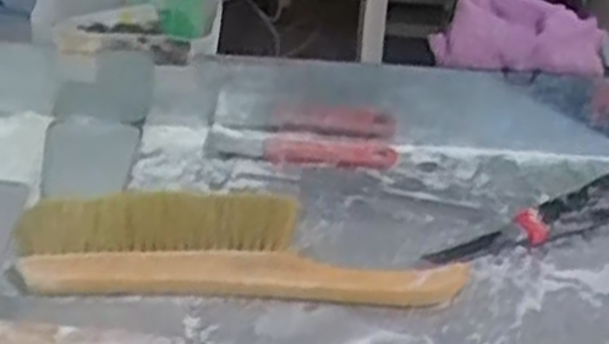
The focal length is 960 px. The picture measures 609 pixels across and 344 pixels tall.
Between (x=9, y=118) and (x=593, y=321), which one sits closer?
(x=593, y=321)

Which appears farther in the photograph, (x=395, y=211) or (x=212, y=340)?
(x=395, y=211)

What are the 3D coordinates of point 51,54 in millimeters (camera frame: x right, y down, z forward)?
(-212, -99, 801)

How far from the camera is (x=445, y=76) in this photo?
83.5cm

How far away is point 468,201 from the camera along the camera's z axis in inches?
33.24

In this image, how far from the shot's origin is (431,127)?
2.905ft

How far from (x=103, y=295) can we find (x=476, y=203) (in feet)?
1.080

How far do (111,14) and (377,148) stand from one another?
0.266 metres

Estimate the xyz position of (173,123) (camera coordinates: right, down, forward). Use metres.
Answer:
(-0.119, -0.044, 0.867)

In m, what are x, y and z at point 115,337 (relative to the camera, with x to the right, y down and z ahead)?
(-0.132, 0.115, 0.674)

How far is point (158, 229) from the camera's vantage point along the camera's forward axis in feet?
2.467

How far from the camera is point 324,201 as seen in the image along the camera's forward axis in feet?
2.722

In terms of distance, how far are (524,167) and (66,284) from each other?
0.427m

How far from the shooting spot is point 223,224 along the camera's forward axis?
767mm

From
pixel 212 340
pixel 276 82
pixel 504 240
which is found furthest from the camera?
pixel 276 82

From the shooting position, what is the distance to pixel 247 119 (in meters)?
0.864

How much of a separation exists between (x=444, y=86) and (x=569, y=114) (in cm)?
12.5

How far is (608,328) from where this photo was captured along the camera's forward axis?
757 mm

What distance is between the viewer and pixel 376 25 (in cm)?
174.1

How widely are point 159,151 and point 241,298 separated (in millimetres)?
181

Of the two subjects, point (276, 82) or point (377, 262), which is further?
point (276, 82)

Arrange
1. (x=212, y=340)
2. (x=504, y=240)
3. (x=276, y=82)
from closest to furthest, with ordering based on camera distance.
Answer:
(x=212, y=340)
(x=504, y=240)
(x=276, y=82)

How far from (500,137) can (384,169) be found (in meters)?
0.118
